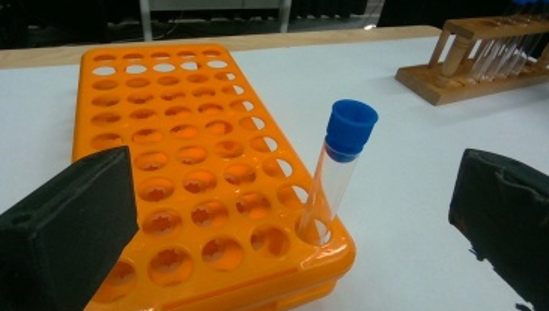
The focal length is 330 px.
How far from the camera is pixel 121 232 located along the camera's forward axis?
7.8 centimetres

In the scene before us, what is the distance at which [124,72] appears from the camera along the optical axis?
250mm

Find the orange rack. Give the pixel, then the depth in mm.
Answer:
(170, 134), 201 mm

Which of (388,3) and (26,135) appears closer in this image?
(26,135)

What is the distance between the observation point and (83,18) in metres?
1.475

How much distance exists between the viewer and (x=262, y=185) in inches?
7.03

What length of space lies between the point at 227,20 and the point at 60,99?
6.995ft

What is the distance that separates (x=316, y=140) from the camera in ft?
0.975

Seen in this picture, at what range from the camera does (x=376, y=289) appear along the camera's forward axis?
0.195 m

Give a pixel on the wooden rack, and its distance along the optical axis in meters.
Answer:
[461,80], 0.402 meters

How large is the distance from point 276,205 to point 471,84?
13.64 inches

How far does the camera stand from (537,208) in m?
0.065

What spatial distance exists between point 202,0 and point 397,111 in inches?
62.15

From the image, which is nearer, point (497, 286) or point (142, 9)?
point (497, 286)

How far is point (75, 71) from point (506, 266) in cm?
38.5

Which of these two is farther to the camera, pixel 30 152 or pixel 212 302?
pixel 30 152

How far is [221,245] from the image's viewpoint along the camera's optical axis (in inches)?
5.95

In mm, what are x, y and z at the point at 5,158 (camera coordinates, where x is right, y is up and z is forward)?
(-198, -2, 231)

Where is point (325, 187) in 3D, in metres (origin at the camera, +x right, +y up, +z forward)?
(0.021, -0.013, 0.137)
